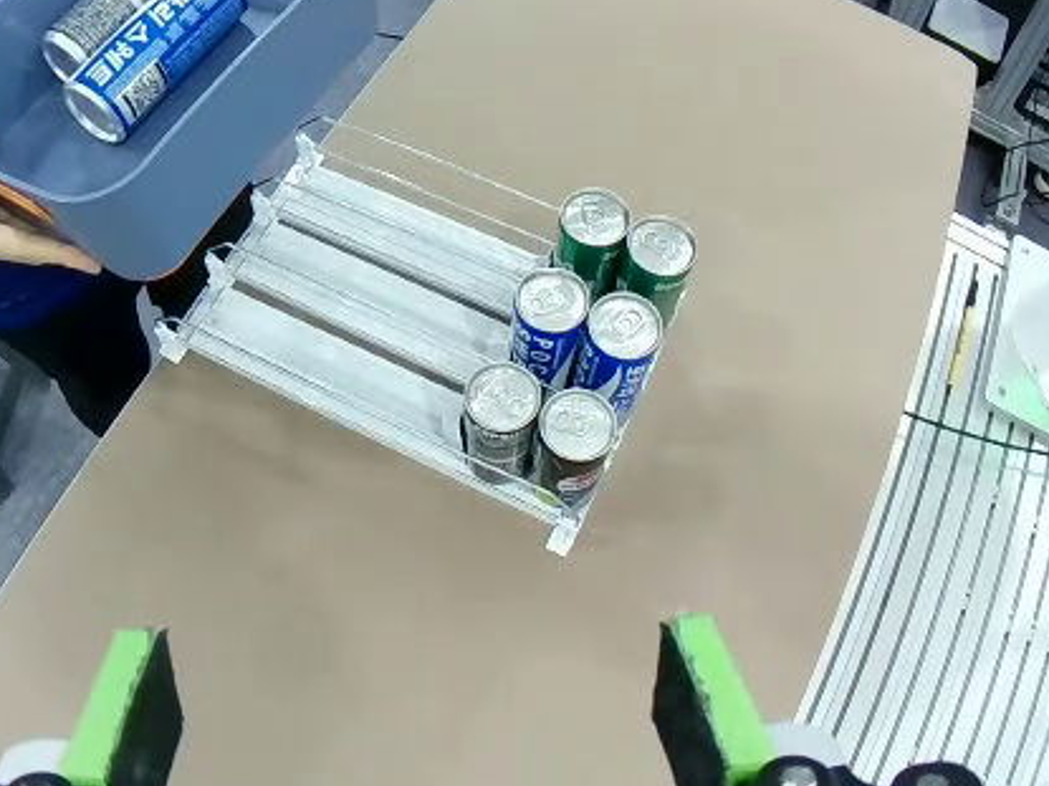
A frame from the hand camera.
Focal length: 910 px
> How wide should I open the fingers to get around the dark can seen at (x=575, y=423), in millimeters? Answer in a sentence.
Edge to edge, the dark can seen at (x=575, y=423) spans 47 mm.
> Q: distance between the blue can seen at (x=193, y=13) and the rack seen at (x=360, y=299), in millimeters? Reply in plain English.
Straight-line distance, the blue can seen at (x=193, y=13) to the rack seen at (x=360, y=299): 305 mm.
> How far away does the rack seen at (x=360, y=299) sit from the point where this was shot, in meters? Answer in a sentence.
The z-distance from the camera to the rack seen at (x=360, y=299) is 0.775 m.
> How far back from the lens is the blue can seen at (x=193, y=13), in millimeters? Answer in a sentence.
From the lens, the blue can seen at (x=193, y=13) is about 539 mm away.
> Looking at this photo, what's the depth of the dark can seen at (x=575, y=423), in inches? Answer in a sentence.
Looking through the camera, the dark can seen at (x=575, y=423) is about 23.3 in away.
